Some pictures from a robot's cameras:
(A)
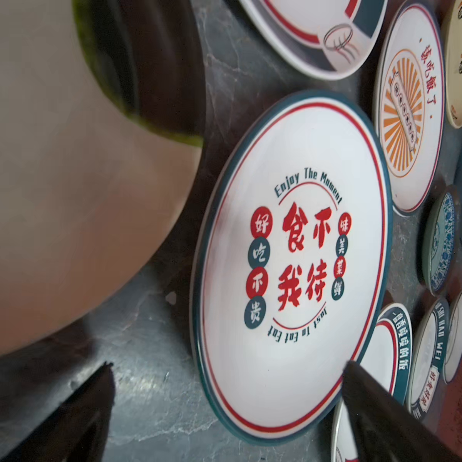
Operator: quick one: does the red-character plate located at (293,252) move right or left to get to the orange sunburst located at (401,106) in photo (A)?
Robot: right
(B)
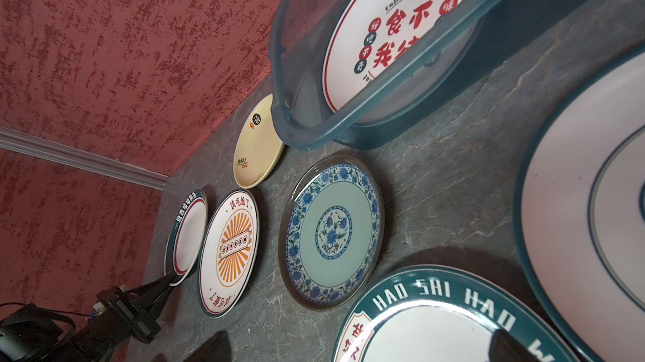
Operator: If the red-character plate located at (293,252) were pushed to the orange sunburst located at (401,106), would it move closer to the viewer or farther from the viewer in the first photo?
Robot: farther
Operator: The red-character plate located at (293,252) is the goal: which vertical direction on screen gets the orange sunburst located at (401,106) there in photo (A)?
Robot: down
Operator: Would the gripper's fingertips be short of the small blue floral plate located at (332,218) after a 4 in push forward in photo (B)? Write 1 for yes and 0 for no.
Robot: 1
